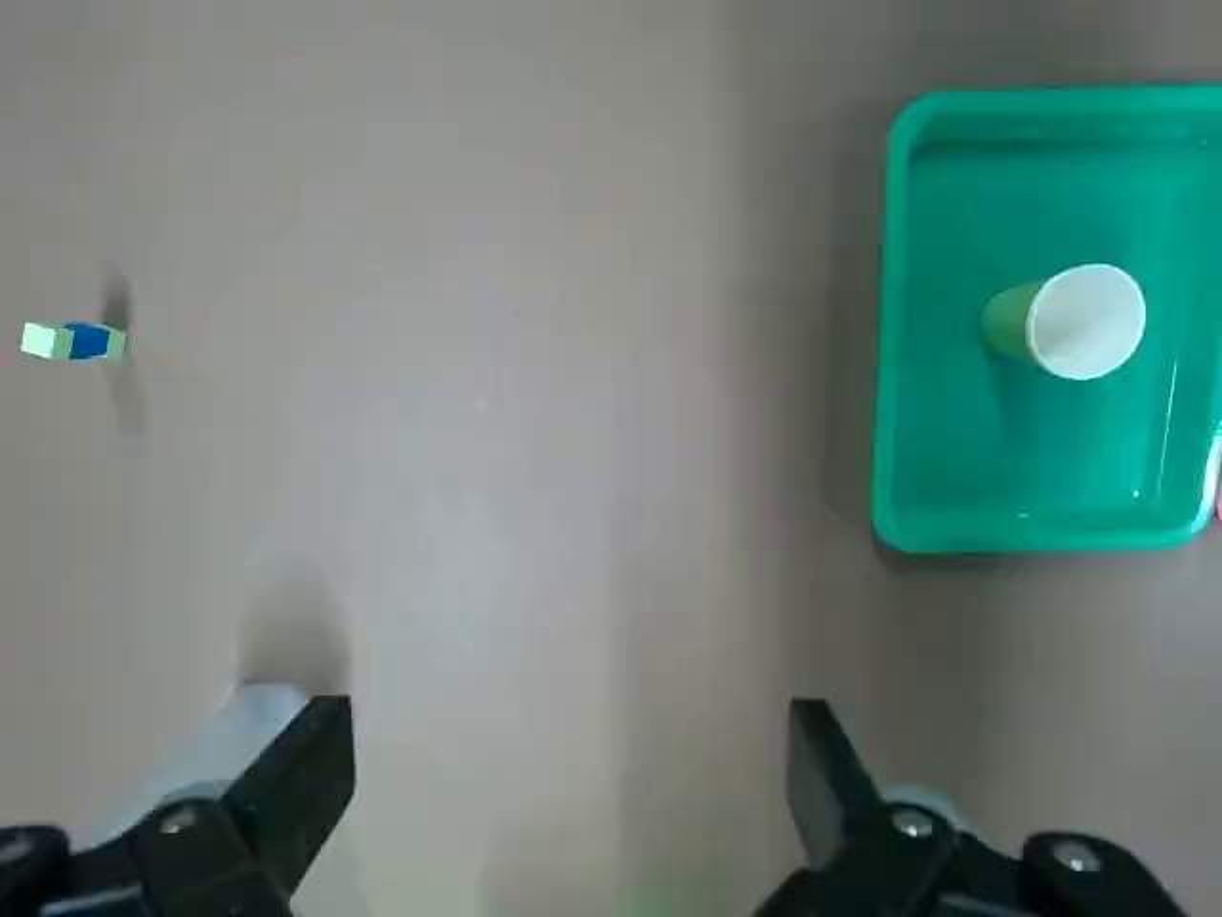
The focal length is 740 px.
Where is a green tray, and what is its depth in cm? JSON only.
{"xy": [1020, 186], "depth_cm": 54.7}
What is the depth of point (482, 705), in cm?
64.1
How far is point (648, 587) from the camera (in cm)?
61.6
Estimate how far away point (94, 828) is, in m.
0.653
